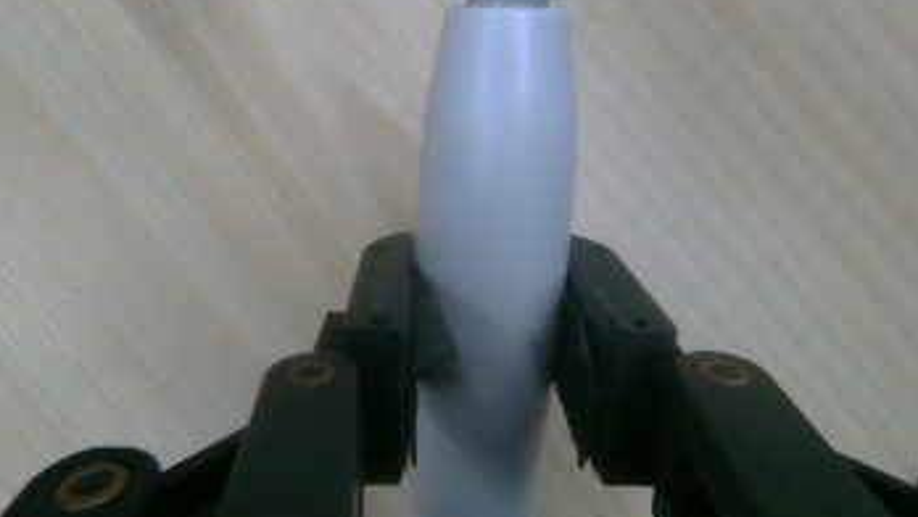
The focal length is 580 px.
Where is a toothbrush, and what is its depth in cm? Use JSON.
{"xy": [497, 138], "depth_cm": 7.8}
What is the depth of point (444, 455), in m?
0.10
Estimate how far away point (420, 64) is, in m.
0.16
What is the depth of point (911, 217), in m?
0.16
